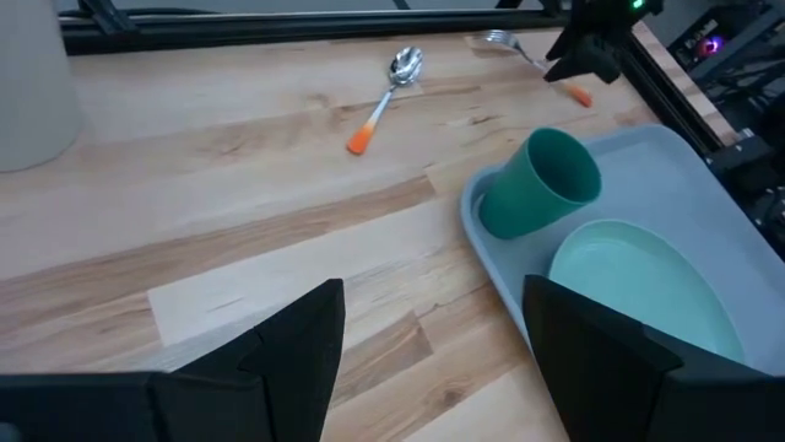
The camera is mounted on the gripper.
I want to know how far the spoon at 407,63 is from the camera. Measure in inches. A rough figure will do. 18 in
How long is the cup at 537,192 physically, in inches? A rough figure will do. 4 in
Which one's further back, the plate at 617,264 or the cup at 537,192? the plate
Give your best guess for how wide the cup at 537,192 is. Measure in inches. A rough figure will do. 3 in
